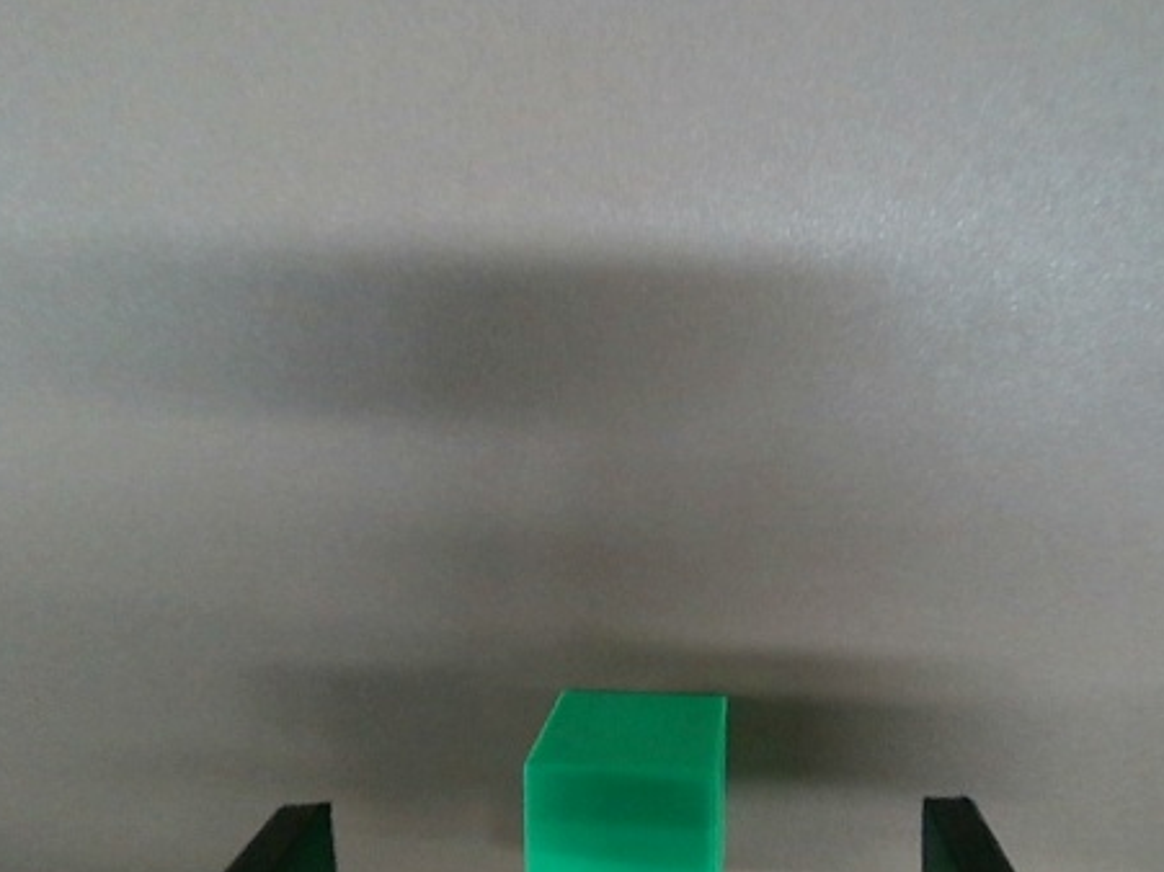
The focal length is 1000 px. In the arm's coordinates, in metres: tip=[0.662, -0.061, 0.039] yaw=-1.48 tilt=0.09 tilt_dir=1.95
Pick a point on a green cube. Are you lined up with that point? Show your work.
Green cube: at (623, 772)
Where the gripper would land: (639, 779)
Error right in the picture ≈ -0.003 m
Error up in the picture ≈ 0.000 m
Picture right, in the arm's axes = (cos(yaw), sin(yaw)) = (cos(-1.48), sin(-1.48)) = (0.091, -0.996)
Picture up, in the arm's axes = (-sin(yaw), cos(yaw)) = (0.996, 0.091)
Move = error right · picture right + error up · picture up = -0.003 · (0.091, -0.996) + 0.000 · (0.996, 0.091) = (0.000, 0.003) m
Target = tip + move = (0.662, -0.061) + (0.000, 0.003) = (0.662, -0.058) m
Distance to move = √(0.000² + 0.003²) = 0.003 m
Lined up (within 0.02 m)? 0.003 < 0.02, so yes
